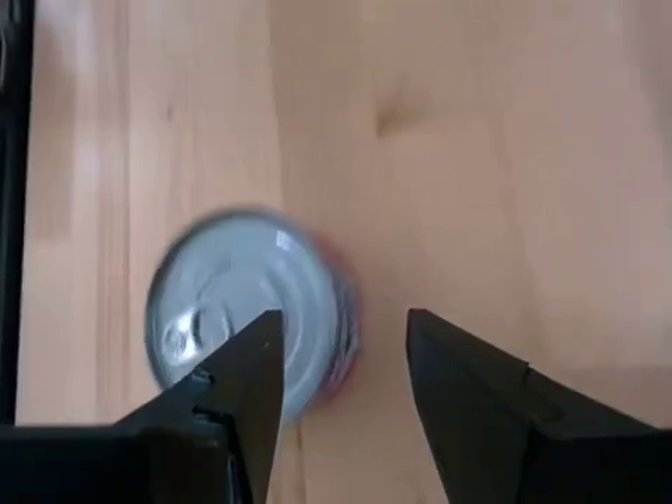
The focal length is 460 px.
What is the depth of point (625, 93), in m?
0.154
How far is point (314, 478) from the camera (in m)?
0.182
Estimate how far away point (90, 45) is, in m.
0.288
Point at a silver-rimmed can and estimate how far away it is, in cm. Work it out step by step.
Position in the image: (245, 266)
Opposite edges: (153, 280), (357, 343)
Apparent size = sqrt((357 - 153)^2 + (343 - 280)^2) = 214 px
True size: about 8.7 cm
Depth = focal length * true size / apparent size = 460 * 8.7 / 214 = 18.7 cm
